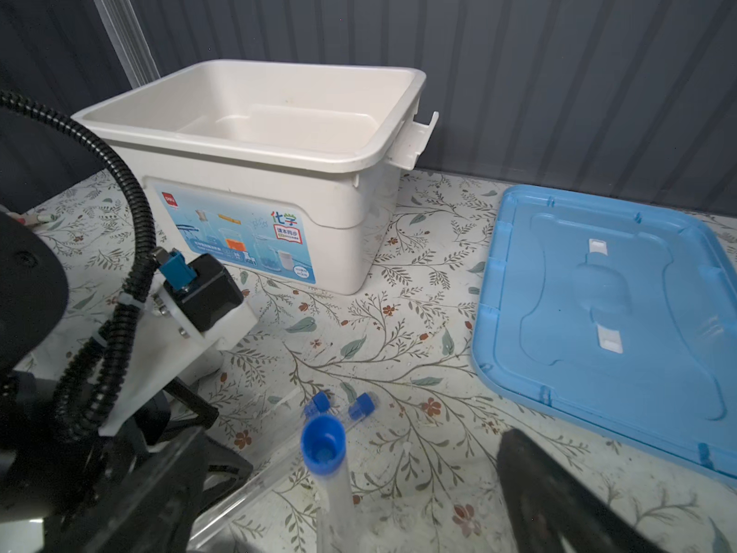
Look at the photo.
Relative to the camera, is the white bin at pixel (343, 215) farther off than the blue lid at pixel (621, 311)? (yes/no) no
Relative to the camera, is the spot at (640, 344) farther off than the spot at (509, 242)? (yes/no) no
Relative to the camera, is the spot at (173, 180) farther off than the spot at (445, 466)? (yes/no) yes
Relative to the camera, is the spot at (398, 262) farther off than the spot at (437, 151)? (yes/no) no
